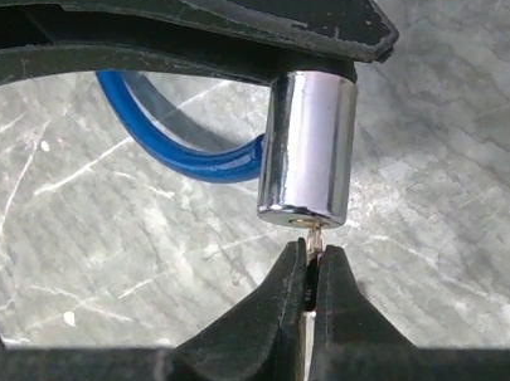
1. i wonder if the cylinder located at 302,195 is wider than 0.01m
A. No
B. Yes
B.
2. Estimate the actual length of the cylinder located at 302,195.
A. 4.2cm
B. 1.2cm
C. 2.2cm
A.
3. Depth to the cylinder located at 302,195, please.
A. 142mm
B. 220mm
A.
